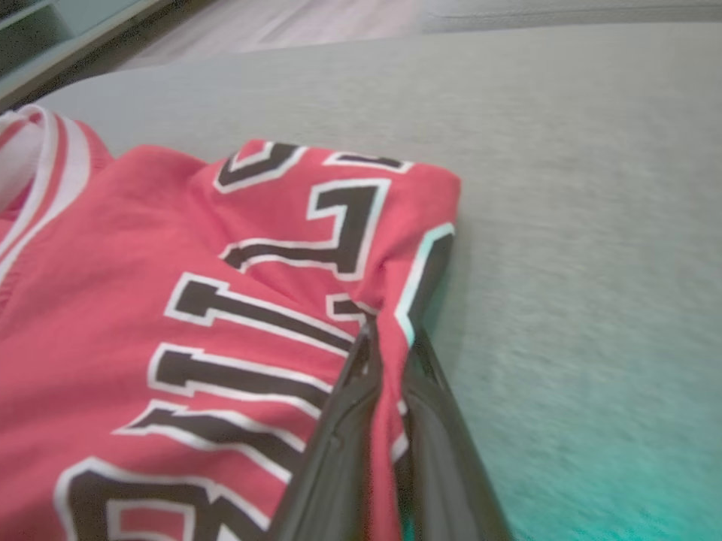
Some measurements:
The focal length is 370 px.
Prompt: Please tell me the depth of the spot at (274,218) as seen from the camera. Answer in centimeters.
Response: Roughly 13.3 centimeters.

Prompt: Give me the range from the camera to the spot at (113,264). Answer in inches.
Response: I'd estimate 5.1 inches.

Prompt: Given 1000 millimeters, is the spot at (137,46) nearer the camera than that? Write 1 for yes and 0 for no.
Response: 0

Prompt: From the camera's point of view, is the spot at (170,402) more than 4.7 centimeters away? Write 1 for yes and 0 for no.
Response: 1

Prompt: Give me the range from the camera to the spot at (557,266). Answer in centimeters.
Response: 10.2 centimeters, roughly.

